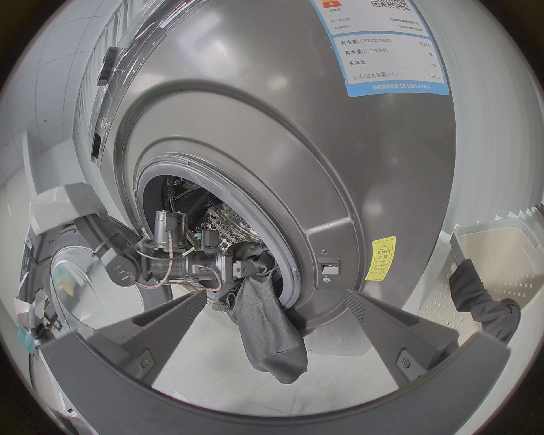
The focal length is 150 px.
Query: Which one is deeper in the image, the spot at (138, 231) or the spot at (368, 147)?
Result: The spot at (138, 231) is farther.
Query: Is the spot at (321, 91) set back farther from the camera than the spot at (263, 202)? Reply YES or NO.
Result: NO
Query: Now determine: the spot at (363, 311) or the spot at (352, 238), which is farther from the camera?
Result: My answer is the spot at (352, 238).
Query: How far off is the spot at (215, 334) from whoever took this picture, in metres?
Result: Roughly 0.485 meters.
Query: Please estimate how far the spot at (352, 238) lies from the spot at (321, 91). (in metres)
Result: About 0.104 meters apart.
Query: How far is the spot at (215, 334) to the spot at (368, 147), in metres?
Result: My estimate is 0.726 meters.
